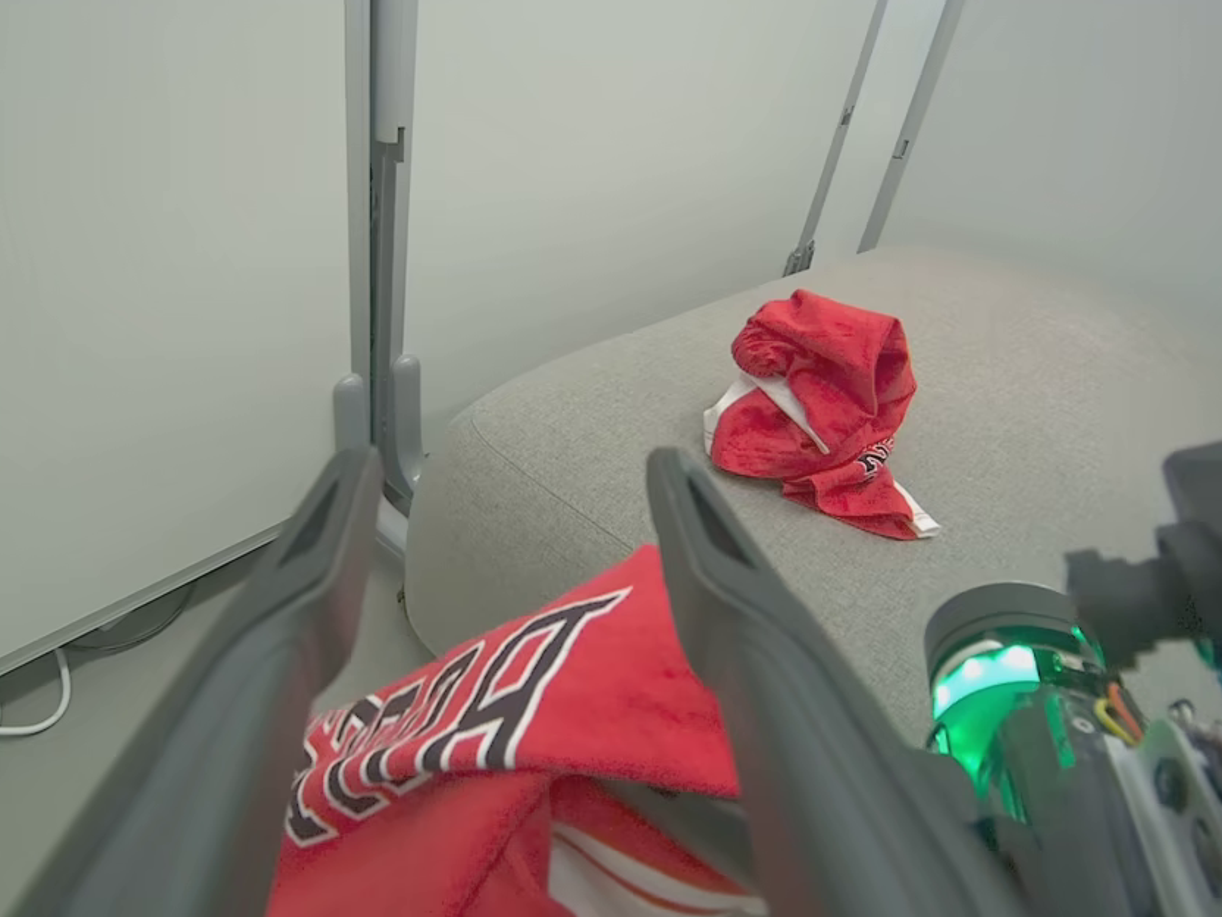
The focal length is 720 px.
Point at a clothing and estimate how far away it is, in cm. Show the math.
Position in the image: (804, 422)
Opposite edges: (808, 506), (882, 315)
Apparent span = √((882 - 808)² + (506 - 315)²) = 205 px
Physical span ≈ 13.1 cm
Depth = focal length × physical span / apparent span = 720 × 13.1 / 205 = 46.0 cm
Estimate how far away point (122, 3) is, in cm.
48.2
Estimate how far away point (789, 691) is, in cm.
6.3
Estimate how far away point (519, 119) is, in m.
0.80
